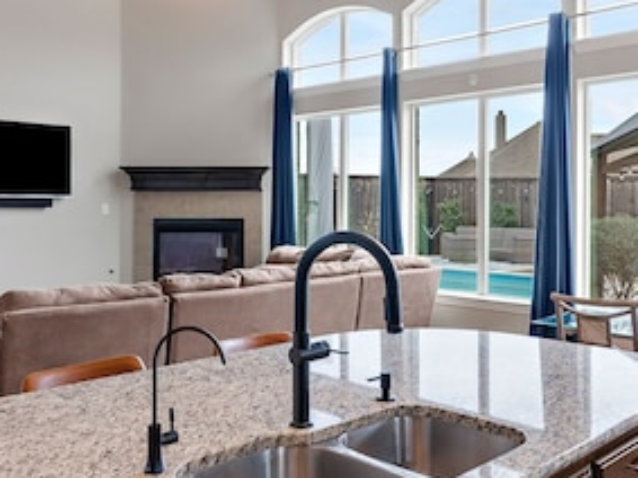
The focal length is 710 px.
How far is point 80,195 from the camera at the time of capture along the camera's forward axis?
8291 millimetres

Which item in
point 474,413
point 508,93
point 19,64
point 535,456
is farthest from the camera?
point 19,64

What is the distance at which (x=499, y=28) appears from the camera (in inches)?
252

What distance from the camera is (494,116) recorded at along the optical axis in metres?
6.51

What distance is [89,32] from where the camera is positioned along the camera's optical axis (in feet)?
27.2

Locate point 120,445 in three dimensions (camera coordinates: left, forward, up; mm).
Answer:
(395, 1481, -413)

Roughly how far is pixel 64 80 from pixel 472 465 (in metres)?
7.59

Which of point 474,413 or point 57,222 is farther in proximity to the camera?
point 57,222

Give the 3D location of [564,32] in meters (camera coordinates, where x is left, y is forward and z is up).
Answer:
(-2.02, 5.61, 1.70)

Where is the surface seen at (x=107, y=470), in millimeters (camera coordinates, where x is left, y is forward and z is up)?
(384, 1353, -421)

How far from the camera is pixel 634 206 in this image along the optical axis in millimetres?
5500

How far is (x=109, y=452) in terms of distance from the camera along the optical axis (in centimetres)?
144

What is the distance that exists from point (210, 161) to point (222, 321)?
174 inches

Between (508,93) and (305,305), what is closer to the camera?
(305,305)

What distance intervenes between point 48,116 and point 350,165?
133 inches

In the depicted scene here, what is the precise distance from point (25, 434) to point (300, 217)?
694cm

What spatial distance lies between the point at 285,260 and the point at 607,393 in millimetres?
5441

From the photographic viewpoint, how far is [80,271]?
8284mm

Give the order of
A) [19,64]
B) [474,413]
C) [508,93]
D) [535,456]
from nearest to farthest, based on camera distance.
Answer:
1. [535,456]
2. [474,413]
3. [508,93]
4. [19,64]

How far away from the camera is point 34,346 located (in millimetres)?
3965

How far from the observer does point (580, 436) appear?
1477mm

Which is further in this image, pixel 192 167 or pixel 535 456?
pixel 192 167

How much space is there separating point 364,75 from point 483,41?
1627 millimetres
